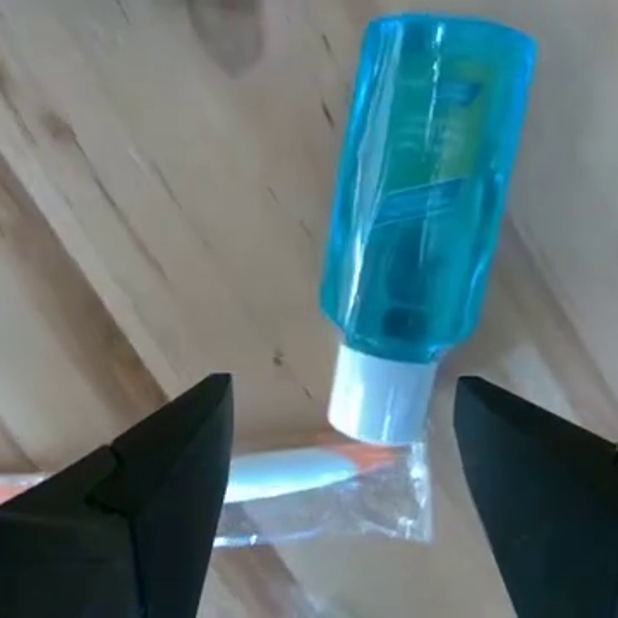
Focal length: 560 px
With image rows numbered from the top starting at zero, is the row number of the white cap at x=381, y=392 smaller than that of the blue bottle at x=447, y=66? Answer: no
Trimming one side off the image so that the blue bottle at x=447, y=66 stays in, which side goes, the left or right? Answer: left
